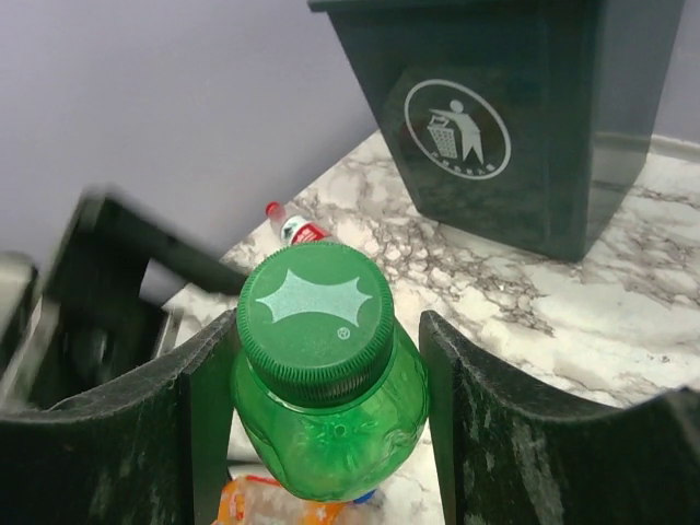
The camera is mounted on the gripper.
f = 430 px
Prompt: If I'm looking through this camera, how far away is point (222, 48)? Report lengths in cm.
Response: 69.6 centimetres

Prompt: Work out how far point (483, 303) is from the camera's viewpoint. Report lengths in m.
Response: 0.539 metres

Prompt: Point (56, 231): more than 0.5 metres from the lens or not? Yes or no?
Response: Yes

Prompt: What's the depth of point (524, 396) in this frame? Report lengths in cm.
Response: 7.5 centimetres

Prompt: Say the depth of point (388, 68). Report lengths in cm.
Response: 45.2 centimetres

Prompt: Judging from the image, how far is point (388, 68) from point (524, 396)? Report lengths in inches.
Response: 17.4 inches

